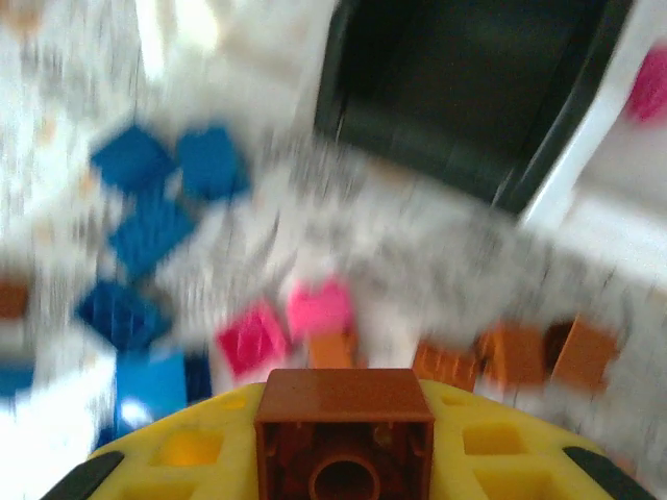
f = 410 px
**Compared with the pink lego at column 647, row 104, does the small orange-brown plastic brick at column 346, row 434 need the focus ring turned more toward minimum focus? Answer in JSON.**
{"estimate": "yes"}

**In a mirror-image copy of this photo, is the pink lego at column 647, row 104 to the right or left of the small bright pink plastic brick at column 253, row 343? Answer in JSON.**
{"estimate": "left"}

**From the camera's view, which of right or left makes the statement 'the small bright pink plastic brick at column 253, row 343 lies to the ___ of the pink lego at column 647, row 104' untrue? Answer in JSON.**
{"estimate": "right"}

**With view-space z negative in front of the camera, would the pink lego at column 647, row 104 or the small orange-brown plastic brick at column 346, row 434 have a z of greater magnitude? Answer the pink lego at column 647, row 104 or the small orange-brown plastic brick at column 346, row 434. Answer in JSON.**
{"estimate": "the pink lego"}

